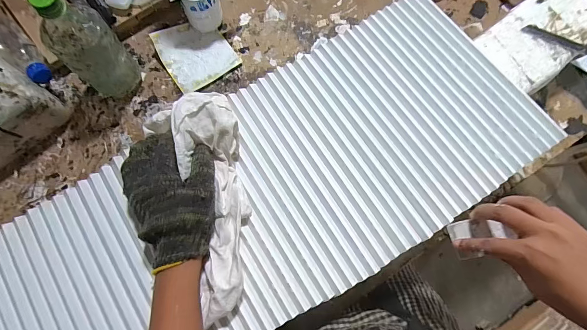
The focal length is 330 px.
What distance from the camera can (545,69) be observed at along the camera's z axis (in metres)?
0.457

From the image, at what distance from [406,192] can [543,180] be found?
1.162m

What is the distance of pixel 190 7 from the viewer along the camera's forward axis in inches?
19.89

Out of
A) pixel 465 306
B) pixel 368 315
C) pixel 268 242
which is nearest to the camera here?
pixel 268 242

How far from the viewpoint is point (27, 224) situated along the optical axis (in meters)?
0.381

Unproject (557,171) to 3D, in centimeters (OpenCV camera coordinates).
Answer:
(101.2, 2.5, 125.1)

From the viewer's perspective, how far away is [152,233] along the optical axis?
1.109ft

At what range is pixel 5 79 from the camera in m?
0.416

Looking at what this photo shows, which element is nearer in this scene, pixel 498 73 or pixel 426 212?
pixel 426 212

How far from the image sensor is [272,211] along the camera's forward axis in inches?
15.92

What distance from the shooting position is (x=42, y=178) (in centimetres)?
48.3

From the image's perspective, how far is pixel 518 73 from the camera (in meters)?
0.457

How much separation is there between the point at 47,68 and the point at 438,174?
580 mm

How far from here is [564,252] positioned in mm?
281

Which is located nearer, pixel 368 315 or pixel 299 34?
pixel 368 315

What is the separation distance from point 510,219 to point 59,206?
1.641ft

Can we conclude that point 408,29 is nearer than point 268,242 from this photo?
No

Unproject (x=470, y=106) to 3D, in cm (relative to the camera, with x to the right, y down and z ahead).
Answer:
(24.0, -7.9, 44.2)

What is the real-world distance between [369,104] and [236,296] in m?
0.294

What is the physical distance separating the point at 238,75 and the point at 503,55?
0.403m

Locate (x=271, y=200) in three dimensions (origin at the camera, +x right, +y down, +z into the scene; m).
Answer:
(-0.028, 0.044, 0.407)

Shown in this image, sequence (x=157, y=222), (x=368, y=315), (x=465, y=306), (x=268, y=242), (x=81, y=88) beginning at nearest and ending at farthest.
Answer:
1. (x=157, y=222)
2. (x=268, y=242)
3. (x=368, y=315)
4. (x=81, y=88)
5. (x=465, y=306)

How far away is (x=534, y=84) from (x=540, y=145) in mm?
95
